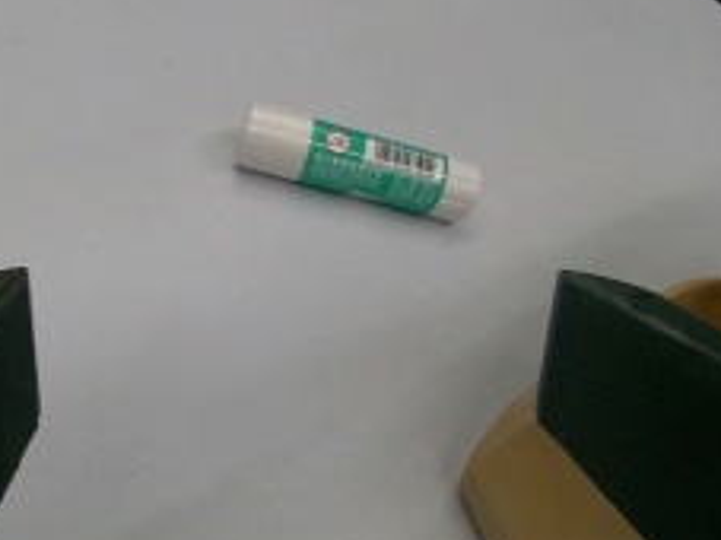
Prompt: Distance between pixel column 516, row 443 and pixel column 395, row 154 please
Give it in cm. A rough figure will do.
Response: They're about 13 centimeters apart.

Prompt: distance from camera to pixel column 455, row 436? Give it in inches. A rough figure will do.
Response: About 9 inches from the camera.

